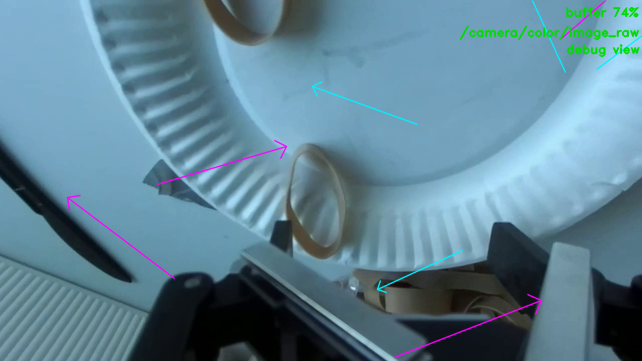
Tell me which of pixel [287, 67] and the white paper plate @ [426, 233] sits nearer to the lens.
pixel [287, 67]
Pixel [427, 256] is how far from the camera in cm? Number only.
18.1
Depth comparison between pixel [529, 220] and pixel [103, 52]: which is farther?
pixel [529, 220]
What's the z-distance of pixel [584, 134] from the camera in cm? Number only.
15.0
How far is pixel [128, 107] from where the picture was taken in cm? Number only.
15.3
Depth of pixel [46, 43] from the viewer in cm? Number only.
16.3
